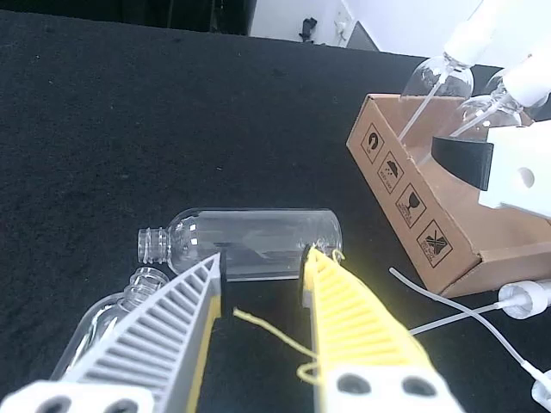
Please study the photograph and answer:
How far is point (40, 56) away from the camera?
1.133ft

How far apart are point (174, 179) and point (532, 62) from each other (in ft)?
0.762

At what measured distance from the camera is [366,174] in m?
0.337

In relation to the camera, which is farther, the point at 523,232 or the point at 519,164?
the point at 523,232

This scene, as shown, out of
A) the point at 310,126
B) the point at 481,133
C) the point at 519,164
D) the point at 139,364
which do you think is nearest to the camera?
the point at 139,364

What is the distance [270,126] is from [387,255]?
0.153m

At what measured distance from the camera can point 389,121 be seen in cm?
32.9

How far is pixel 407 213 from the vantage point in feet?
0.941

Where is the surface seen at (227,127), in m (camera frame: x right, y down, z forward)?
(-0.032, -0.063, 0.337)

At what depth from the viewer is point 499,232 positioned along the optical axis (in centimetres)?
31.5

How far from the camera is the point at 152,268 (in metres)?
0.229

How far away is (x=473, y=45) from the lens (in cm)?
25.5

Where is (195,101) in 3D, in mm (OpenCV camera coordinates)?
(-62, -90, 352)

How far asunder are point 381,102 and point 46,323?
0.919 ft

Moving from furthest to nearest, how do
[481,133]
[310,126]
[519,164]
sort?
[310,126]
[481,133]
[519,164]

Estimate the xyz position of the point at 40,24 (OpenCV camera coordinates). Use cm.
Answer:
(-21.5, -17.0, 37.6)

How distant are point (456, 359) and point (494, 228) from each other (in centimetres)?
13.2

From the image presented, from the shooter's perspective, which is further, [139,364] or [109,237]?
[109,237]

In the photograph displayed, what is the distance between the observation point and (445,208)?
0.828 feet

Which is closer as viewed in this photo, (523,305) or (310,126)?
(523,305)

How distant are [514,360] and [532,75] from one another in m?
0.171

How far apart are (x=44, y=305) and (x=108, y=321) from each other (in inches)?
1.39

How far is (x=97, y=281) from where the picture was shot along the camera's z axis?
0.718 feet
